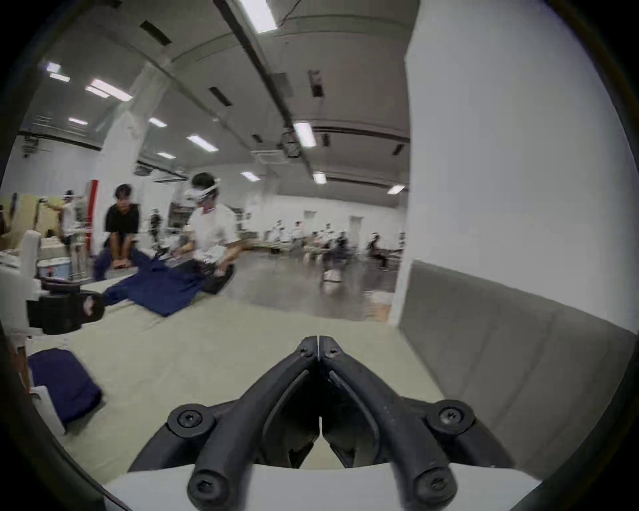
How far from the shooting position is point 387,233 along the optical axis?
8.894 meters

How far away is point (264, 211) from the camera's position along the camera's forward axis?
9.061 metres

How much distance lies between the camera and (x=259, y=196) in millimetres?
9078

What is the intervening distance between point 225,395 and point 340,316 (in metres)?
2.002

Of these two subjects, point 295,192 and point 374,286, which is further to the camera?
point 295,192

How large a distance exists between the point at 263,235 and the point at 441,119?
353.59 inches

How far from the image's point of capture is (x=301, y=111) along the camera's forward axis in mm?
5346

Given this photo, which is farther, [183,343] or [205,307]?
[205,307]

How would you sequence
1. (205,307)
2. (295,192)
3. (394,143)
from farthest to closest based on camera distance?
(295,192), (394,143), (205,307)

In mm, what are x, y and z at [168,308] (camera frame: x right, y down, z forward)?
(-734, 255, 709)

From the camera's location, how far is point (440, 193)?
860 mm

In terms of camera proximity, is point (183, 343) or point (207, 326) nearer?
point (183, 343)

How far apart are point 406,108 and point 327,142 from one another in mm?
4017

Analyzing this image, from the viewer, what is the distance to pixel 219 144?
7.582 metres

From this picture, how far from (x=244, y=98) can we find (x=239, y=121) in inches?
62.94

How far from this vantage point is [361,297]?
322.0cm

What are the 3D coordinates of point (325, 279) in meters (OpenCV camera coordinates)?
(0.107, 0.398, 3.168)

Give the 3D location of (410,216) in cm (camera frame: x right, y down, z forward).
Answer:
(69.9, -30.1, 132.6)

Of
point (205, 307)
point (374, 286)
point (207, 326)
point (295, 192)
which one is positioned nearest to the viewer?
point (207, 326)

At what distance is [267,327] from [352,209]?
28.374 ft

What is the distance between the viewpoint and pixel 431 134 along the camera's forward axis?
36.43 inches

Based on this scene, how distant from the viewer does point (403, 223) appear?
880.5 centimetres

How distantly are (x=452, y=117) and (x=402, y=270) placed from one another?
1100mm
